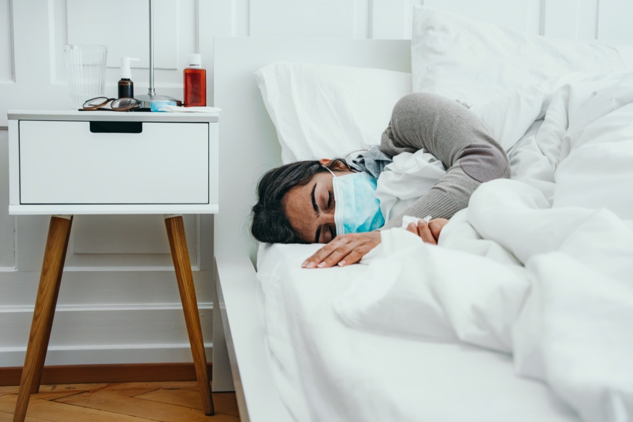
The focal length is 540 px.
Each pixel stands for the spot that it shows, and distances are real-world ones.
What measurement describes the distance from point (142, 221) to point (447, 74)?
34.0 inches

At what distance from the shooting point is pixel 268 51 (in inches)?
54.1

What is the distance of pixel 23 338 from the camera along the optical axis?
4.57ft

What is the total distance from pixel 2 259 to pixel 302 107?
87 centimetres

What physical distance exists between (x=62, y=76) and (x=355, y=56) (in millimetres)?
756

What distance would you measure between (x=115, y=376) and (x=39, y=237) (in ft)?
1.34

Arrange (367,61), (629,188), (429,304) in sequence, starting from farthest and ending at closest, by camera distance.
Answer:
(367,61), (629,188), (429,304)

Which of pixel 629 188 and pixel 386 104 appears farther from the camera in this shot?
pixel 386 104

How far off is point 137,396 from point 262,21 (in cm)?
101

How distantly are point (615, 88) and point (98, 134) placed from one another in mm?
903

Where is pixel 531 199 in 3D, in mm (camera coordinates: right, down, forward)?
(254, -13, 638)

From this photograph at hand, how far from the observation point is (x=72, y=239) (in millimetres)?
1413

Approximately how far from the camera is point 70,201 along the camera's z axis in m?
1.03

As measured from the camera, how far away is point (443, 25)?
135 cm

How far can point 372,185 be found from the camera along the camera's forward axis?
108 cm

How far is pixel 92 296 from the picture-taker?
1.43 metres

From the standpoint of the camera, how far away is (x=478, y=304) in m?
0.35

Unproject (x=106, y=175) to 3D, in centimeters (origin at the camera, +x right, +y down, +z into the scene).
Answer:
(-40, -7, 103)

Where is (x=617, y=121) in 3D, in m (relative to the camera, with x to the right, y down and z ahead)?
(0.39, -0.12, 0.70)

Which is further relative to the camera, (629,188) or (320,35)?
(320,35)

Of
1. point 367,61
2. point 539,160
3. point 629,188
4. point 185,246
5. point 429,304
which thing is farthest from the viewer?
point 367,61

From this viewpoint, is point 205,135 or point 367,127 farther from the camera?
point 367,127

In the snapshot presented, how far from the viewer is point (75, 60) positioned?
3.78ft
